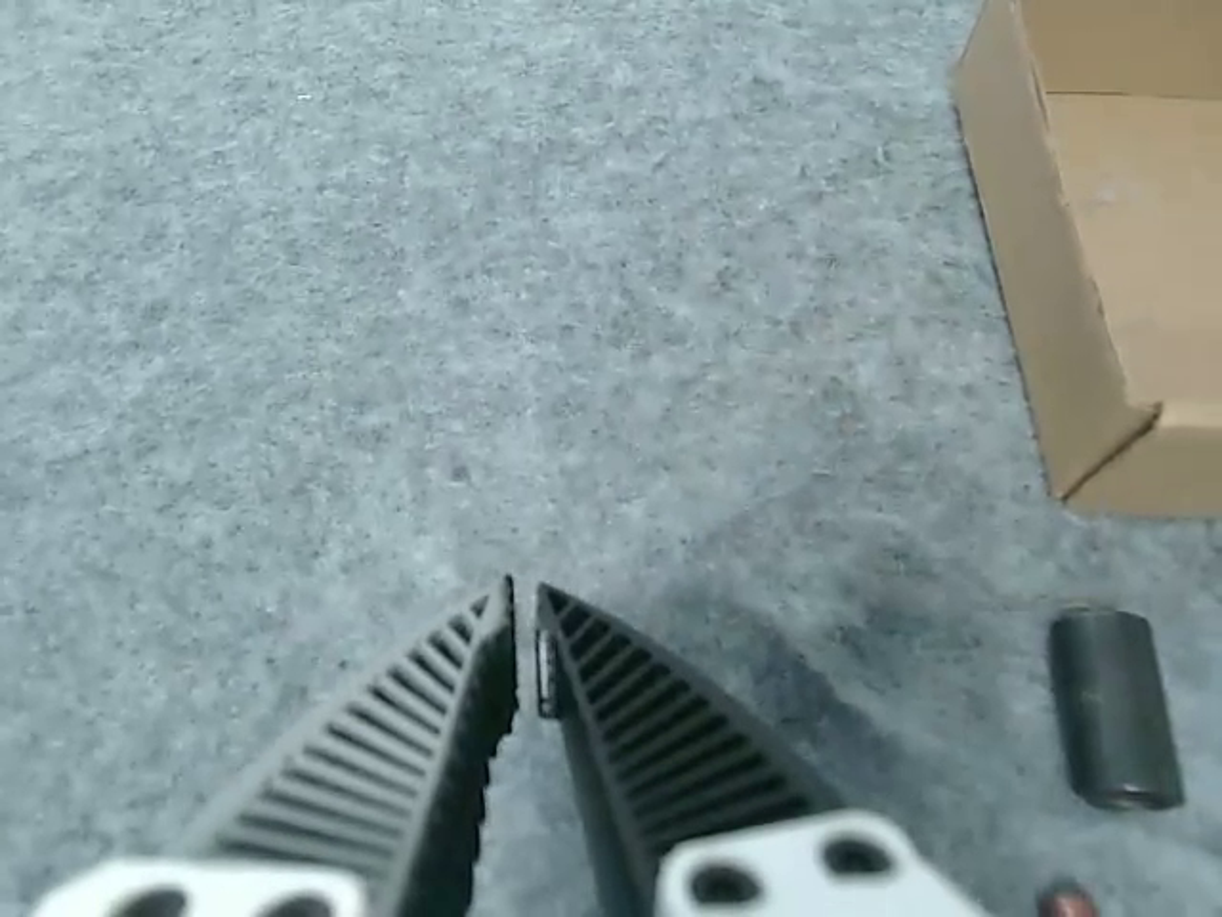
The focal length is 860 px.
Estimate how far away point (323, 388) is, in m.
0.219
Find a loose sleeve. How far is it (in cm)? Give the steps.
Location: (1114, 707)
Opposite edges: (1092, 608), (1130, 808)
Size in pixels = √((1130 − 1092)² + (808 − 608)²) = 204 px
Actual size ≈ 3.8 cm
Depth = focal length × actual size / size in pixels = 860 × 3.8 / 204 = 16.0 cm
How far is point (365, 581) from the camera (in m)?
0.192
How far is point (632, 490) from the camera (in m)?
0.202
